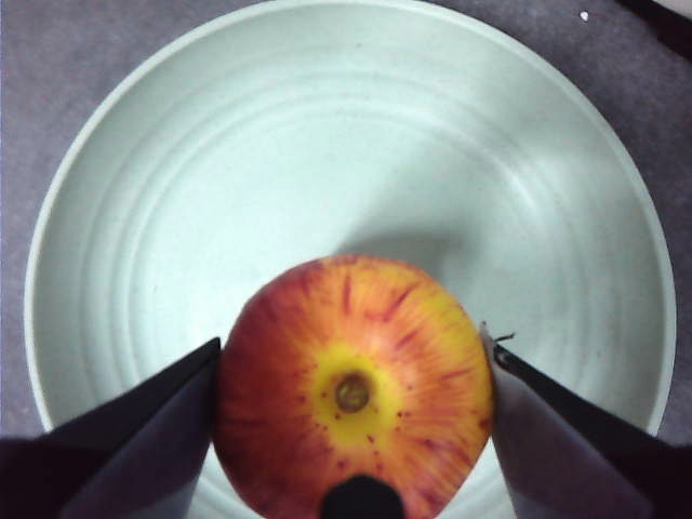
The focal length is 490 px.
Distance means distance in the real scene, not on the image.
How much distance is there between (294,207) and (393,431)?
93 mm

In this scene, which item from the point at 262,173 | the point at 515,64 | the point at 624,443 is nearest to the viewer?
the point at 624,443

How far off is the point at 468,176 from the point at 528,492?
10.0cm

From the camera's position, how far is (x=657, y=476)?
68mm

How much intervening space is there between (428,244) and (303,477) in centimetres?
9.4

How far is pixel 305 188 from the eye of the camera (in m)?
0.171

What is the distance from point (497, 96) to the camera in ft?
0.513

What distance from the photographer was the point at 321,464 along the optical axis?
9.9 cm

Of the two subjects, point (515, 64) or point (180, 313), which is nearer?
point (515, 64)

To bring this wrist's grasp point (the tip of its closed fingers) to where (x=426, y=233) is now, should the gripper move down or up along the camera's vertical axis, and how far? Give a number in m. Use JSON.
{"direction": "up", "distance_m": 0.035}

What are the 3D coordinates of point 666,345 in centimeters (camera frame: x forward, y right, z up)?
(14.5, 9.2, -2.6)

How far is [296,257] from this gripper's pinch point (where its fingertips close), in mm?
51

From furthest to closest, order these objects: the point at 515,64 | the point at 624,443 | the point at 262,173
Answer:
1. the point at 262,173
2. the point at 515,64
3. the point at 624,443

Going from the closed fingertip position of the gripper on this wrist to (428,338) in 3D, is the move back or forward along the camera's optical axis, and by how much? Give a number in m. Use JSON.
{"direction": "back", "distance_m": 0.028}

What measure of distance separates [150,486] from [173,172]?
0.353 ft

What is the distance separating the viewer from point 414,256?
6.74 inches

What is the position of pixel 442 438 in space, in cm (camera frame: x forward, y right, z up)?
(10.2, 1.8, -3.8)

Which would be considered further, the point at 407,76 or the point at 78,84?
the point at 78,84

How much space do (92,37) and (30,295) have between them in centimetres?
9.7

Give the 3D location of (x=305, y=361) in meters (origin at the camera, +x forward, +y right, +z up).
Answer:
(0.103, -0.010, -0.022)

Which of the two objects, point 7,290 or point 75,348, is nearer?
point 75,348

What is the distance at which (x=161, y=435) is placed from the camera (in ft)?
0.302

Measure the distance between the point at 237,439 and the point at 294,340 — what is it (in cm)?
2.4

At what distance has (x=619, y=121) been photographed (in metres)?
0.165

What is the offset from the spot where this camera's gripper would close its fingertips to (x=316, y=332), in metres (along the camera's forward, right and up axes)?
(-0.030, -0.008, 0.010)

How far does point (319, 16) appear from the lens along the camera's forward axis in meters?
0.154

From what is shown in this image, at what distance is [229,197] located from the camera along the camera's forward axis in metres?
0.171
